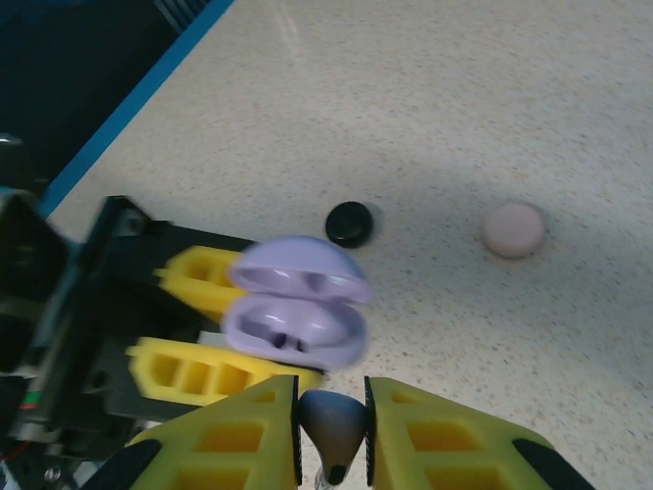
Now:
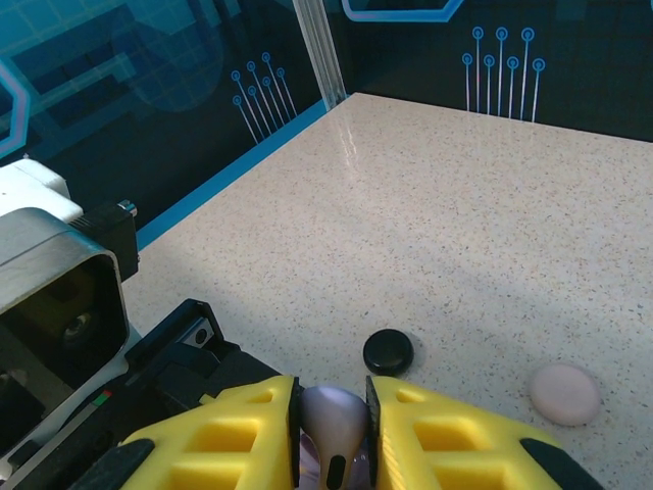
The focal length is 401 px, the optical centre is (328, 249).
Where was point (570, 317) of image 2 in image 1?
[519, 159]
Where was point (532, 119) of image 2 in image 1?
out of view
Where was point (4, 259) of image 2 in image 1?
moved
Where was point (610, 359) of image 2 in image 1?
[555, 191]
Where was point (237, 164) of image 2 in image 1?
[164, 62]
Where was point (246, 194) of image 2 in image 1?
[181, 93]
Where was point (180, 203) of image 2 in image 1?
[113, 117]
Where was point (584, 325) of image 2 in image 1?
[531, 163]
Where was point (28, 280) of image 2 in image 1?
moved
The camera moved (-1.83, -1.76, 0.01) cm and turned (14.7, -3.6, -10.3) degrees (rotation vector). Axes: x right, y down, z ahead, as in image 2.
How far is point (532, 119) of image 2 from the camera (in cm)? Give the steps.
Same point in image 1: out of view, so can't triangulate
Estimated depth: about 60.1 cm
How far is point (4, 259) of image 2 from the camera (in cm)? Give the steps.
Same point in image 1: it moved, so can't triangulate
Estimated depth: about 7.7 cm
